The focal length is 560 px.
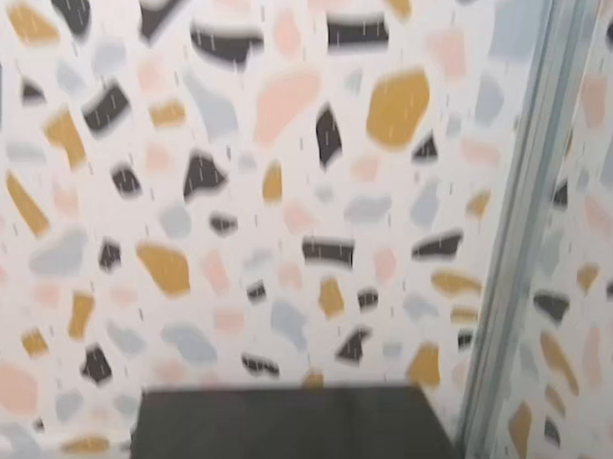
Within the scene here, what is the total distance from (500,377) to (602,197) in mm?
217

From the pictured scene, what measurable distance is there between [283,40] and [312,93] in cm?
4.9

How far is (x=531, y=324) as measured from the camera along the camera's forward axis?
1.844 feet

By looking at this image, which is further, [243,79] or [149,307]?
[149,307]

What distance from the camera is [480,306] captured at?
24.14 inches

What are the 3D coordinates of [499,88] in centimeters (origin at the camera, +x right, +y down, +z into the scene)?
(17.3, -11.7, 54.7)

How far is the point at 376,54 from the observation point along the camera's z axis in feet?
1.686

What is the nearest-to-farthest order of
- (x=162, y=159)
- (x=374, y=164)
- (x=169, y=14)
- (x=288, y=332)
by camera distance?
(x=169, y=14) → (x=162, y=159) → (x=374, y=164) → (x=288, y=332)

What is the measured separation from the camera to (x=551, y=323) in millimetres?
530

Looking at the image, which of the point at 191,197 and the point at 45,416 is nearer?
the point at 191,197

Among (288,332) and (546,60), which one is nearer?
(546,60)

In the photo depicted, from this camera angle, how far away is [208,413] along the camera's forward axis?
50.2cm

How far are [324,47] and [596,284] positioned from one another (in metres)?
0.292

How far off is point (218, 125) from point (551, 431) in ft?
1.312

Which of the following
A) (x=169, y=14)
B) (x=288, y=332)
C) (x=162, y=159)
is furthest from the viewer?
(x=288, y=332)

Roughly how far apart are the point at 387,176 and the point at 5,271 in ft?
1.243

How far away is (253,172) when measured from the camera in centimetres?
53.0

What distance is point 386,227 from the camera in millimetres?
571

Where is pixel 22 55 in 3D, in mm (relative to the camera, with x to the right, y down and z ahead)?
(-240, -135, 469)

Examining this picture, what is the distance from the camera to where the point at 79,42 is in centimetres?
47.3

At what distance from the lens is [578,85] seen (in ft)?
1.688

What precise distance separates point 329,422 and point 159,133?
0.288m

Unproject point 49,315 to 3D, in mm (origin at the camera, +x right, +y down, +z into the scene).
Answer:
(-260, 81, 539)
